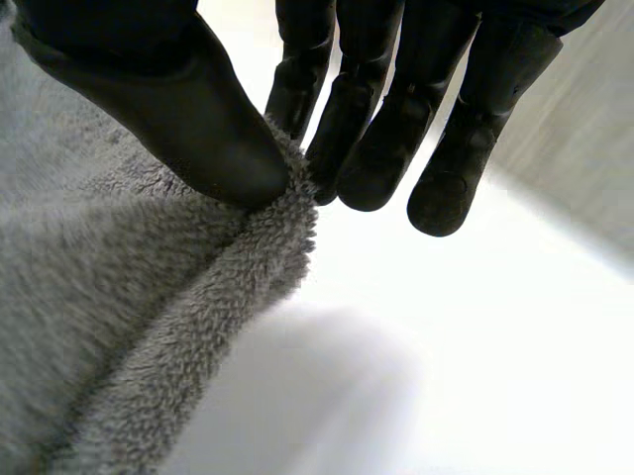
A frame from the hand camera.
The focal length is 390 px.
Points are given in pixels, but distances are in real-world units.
The direct distance between the spot at (581, 301) and the spot at (547, 81) works out to 31 cm.
From the viewpoint of this photo, the spot at (619, 229) is 52 cm away.
The distance of the spot at (619, 229) from the spot at (615, 270) is about 6 cm.
